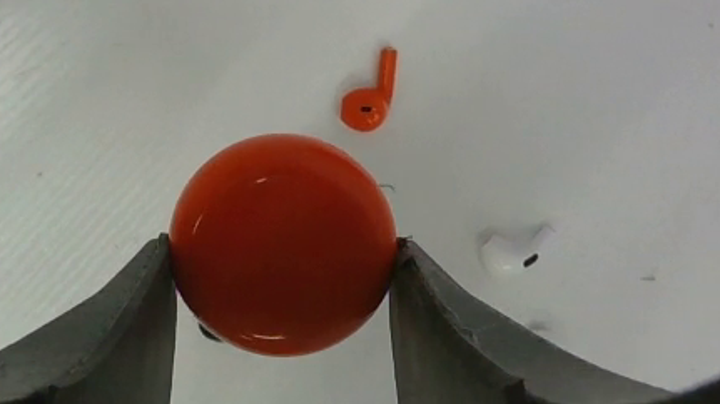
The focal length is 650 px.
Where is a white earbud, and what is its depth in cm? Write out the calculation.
Pixel: (505, 256)
Opposite edges: (482, 258), (541, 248)
Apparent span = √((541 - 482)² + (258 - 248)²) = 60 px
True span ≈ 2.4 cm
Distance from the camera = focal length × true span / apparent span = 650 × 2.4 / 60 = 26.0 cm
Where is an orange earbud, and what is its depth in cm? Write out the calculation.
Pixel: (365, 109)
Opposite edges: (351, 126), (395, 70)
Apparent span = √((395 - 351)² + (126 - 70)²) = 71 px
True span ≈ 2.7 cm
Distance from the camera = focal length × true span / apparent span = 650 × 2.7 / 71 = 24.7 cm
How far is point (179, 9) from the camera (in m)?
0.22
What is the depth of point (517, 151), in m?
0.25
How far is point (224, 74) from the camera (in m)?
0.22
